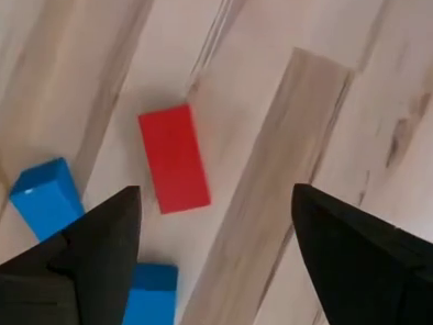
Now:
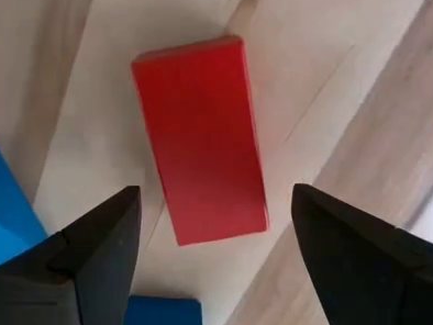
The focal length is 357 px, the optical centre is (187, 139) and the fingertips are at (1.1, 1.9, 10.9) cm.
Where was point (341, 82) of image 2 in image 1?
[243, 129]
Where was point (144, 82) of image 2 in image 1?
[144, 126]
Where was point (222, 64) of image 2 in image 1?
[182, 117]
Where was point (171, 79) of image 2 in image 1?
[157, 125]
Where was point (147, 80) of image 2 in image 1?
[145, 125]
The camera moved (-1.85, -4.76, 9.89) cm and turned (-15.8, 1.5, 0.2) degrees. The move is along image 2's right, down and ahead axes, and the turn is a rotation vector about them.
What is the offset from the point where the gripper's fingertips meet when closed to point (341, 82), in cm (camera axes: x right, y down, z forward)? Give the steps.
Match in image 1: (243, 129)
Lens distortion: small
With the camera's turn undone = (243, 129) rotated by (15.8, -1.5, -0.2) degrees = (236, 27)
Shift in x = 236 - 341 = -105 px
Pixels from centre = 236 - 187 = 49 px
Depth = (focal length × move right - pixels from centre × move ahead) / shift = (357 × (-1.85) - 49 × 9.89) / (-105) = (-660.45 - 484.61) / (-105) = -1145.06 / (-105) = 10.9 cm
Right of the camera = (x - centre x) × depth / focal length = (341 - 187) × 10.9 / 357 = 4.7 cm
Down from the camera = (y - centre y) × depth / focal length = (82 - 139) × 10.9 / 357 = -1.7 cm
Offset = (right, down, depth) - fingertips = (4.7, -1.7, 10.9) - (1.1, 1.9, 10.9) = (3.6, -3.6, 0.0) cm
Between the fingers? no
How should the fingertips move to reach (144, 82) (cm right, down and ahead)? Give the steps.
Match in image 1: (144, 126)
Lens distortion: small
With the camera's turn undone = (144, 126) rotated by (15.8, -1.5, -0.2) degrees = (132, 24)
Shift in y = 24 - 82 = -58 px
Pixels from centre = 24 - 139 = -115 px
Depth = (focal length × move down - pixels from centre × move ahead) / shift = (357 × (-4.76) - (-115) × 9.89) / (-58) = (-1699.32 - (-1137.35)) / (-58) = -561.97 / (-58) = 9.7 cm
Right of the camera = (x - centre x) × depth / focal length = (144 - 187) × 9.7 / 357 = -1.2 cm
Down from the camera = (y - centre y) × depth / focal length = (82 - 139) × 9.7 / 357 = -1.5 cm
Offset = (right, down, depth) - fingertips = (-1.2, -1.5, 9.7) - (1.1, 1.9, 10.9) = (-2.3, -3.4, -1.2) cm
Between the fingers? no
